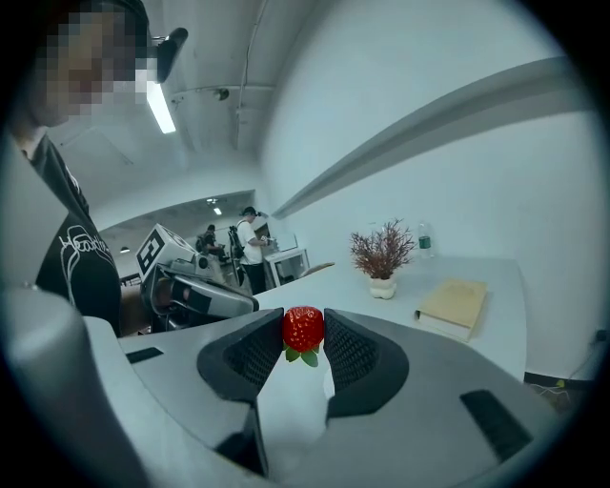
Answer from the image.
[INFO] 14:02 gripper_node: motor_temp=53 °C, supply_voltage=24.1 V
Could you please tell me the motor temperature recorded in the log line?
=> 53 °C
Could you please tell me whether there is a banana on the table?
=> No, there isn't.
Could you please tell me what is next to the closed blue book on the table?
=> The book is actually yellowish-tan; a potted plant is beside it.
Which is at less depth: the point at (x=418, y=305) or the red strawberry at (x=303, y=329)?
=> The red strawberry at (x=303, y=329).
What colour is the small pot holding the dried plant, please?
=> It's white.
